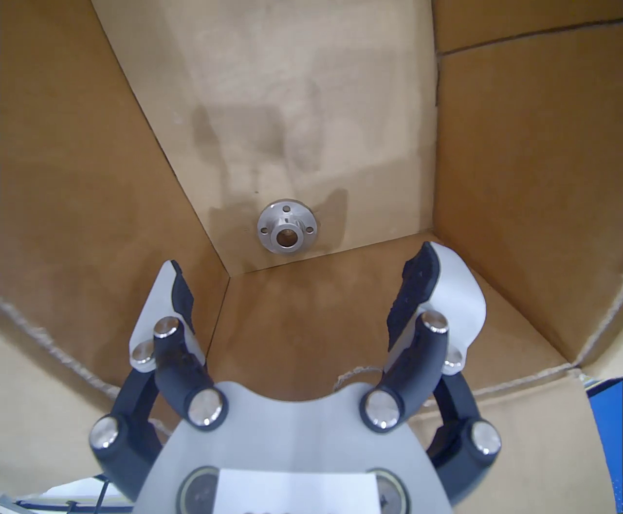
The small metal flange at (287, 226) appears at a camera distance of 0.204 metres.
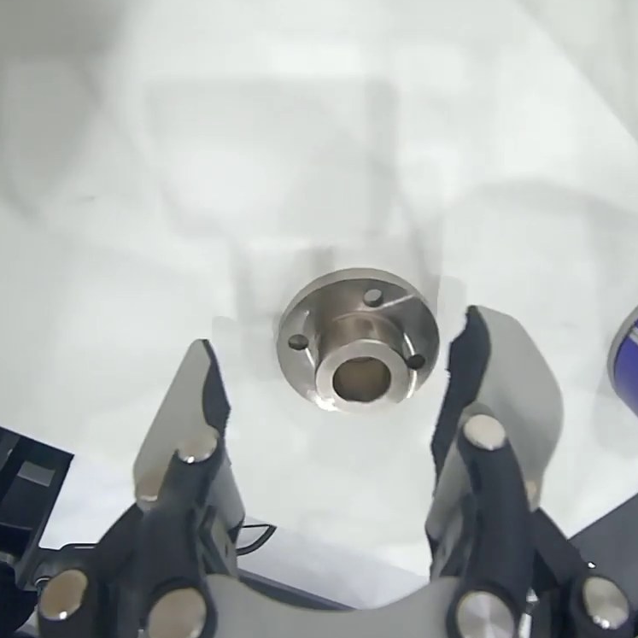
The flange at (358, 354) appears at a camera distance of 0.125 metres.
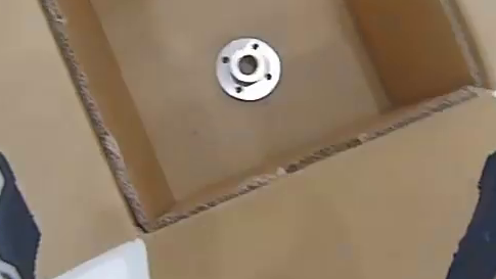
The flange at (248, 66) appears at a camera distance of 0.438 metres.
